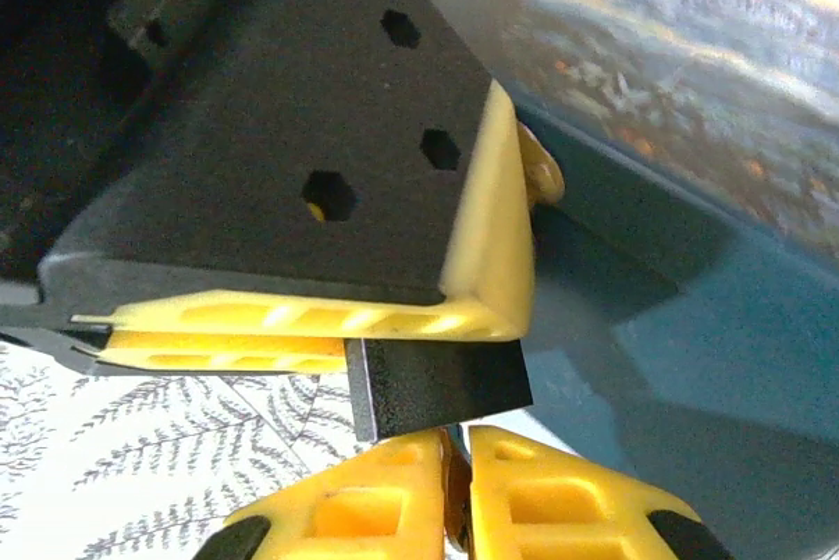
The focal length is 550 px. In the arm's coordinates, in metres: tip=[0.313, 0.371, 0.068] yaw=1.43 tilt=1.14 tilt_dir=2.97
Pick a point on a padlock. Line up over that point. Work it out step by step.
Padlock: pixel (438, 390)
Spot straight below the gripper: (456, 454)
Error right in the picture ≈ -0.004 m
Error up in the picture ≈ 0.004 m
Picture right, in the arm's axes = (cos(yaw), sin(yaw)) = (cos(1.43), sin(1.43)) = (0.140, 0.990)
Picture up, in the arm's axes = (-sin(yaw), cos(yaw)) = (-0.990, 0.140)
Move = error right × picture right + error up × picture up = -0.004 × (0.140, 0.990) + 0.004 × (-0.990, 0.140) = (-0.005, -0.003) m
Goal = tip + move = (0.313, 0.371) + (-0.005, -0.003) = (0.308, 0.368) m
Distance to move = √((-0.005)² + (-0.003)²) = 0.006 m
Lined up to begin with (within 0.02 m)? 0.006 < 0.02, so yes
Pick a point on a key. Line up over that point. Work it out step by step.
Key: pixel (451, 453)
Spot straight below the gripper: (456, 454)
Error right in the picture ≈ -0.002 m
Error up in the picture ≈ -0.003 m
Picture right, in the arm's axes = (cos(yaw), sin(yaw)) = (cos(1.43), sin(1.43)) = (0.140, 0.990)
Picture up, in the arm's axes = (-sin(yaw), cos(yaw)) = (-0.990, 0.140)
Move = error right × picture right + error up × picture up = -0.002 × (0.140, 0.990) + (-0.003) × (-0.990, 0.140) = (0.003, -0.002) m
Goal = tip + move = (0.313, 0.371) + (0.003, -0.002) = (0.316, 0.369) m
Distance to move = √(0.003² + (-0.002)²) = 0.004 m
Lined up to begin with (within 0.02 m)? 0.004 < 0.02, so yes
